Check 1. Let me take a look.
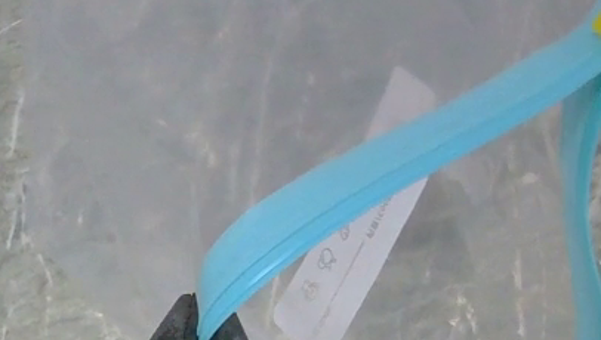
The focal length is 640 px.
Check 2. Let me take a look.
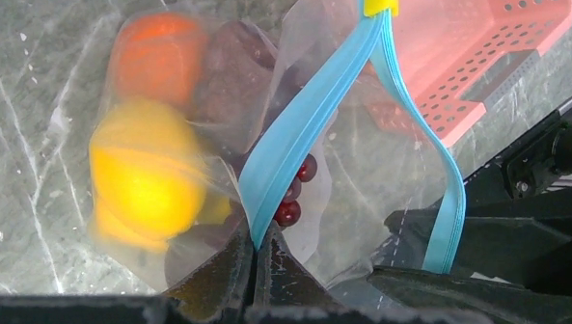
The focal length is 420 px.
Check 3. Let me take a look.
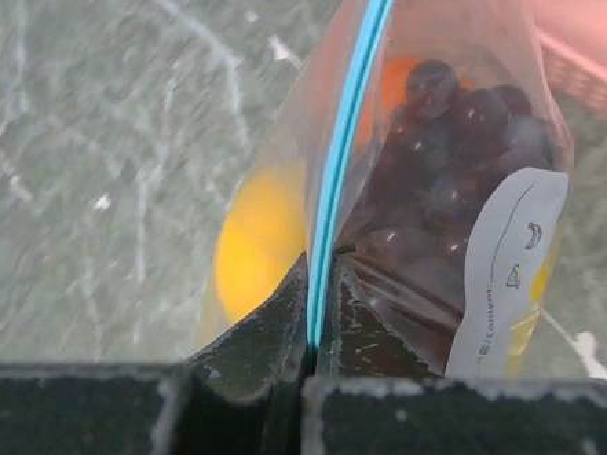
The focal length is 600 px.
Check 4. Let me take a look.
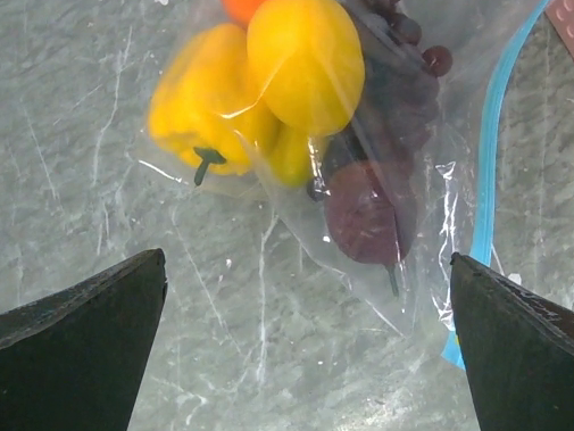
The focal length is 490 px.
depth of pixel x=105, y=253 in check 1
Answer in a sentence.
That's 364 mm.
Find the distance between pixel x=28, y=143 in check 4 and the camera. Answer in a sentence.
I'd say 415 mm.
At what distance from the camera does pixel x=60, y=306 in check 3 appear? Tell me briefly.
About 469 mm from the camera.
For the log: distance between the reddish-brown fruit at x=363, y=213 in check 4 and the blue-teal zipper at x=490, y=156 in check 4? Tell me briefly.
Close to 77 mm.
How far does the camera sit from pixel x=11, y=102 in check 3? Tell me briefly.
About 502 mm.
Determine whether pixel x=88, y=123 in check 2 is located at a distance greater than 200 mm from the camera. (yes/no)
Yes.
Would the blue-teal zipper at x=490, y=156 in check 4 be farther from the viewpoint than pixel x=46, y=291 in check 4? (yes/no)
No.
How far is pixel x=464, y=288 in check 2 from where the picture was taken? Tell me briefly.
Close to 163 mm.
